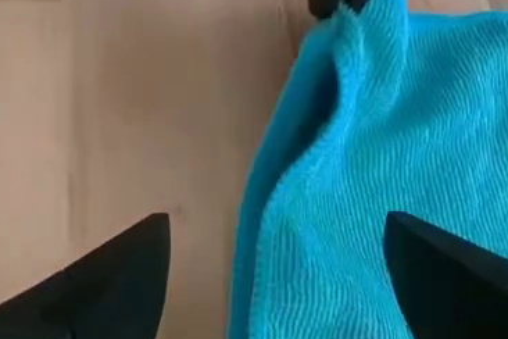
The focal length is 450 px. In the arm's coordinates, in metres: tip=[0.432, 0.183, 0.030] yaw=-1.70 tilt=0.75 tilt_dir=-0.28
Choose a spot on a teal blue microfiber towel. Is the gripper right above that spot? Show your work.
Teal blue microfiber towel: at (483, 122)
Where the gripper would land: (255, 253)
Error right in the image ≈ 0.090 m
Error up in the image ≈ 0.052 m
Image right, in the arm's axes = (cos(yaw), sin(yaw)) = (cos(-1.70), sin(-1.70)) = (-0.129, -0.992)
Image up, in the arm's axes = (-sin(yaw), cos(yaw)) = (0.992, -0.129)
Move = error right × image right + error up × image up = 0.090 × (-0.129, -0.992) + 0.052 × (0.992, -0.129) = (0.040, -0.096) m
New position = tip + move = (0.432, 0.183) + (0.040, -0.096) = (0.472, 0.087) m
Length of the move = √(0.040² + (-0.096)²) = 0.104 m
Lined up (within 0.02 m)? 0.104 ≥ 0.02, so no
